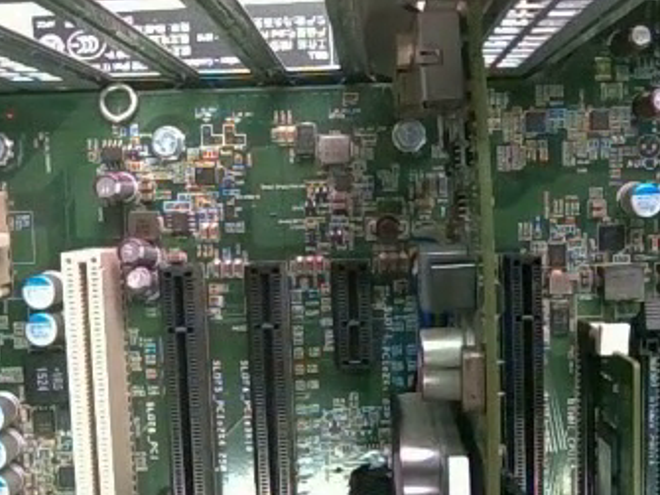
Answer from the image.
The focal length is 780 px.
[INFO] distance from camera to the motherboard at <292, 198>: 0.19 m
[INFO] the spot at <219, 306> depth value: 0.19 m
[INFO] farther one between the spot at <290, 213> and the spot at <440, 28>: the spot at <290, 213>
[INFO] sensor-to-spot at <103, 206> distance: 0.19 m
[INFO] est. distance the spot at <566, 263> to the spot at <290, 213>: 0.07 m
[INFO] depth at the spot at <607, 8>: 0.12 m
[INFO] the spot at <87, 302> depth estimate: 0.18 m
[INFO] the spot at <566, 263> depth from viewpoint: 0.19 m
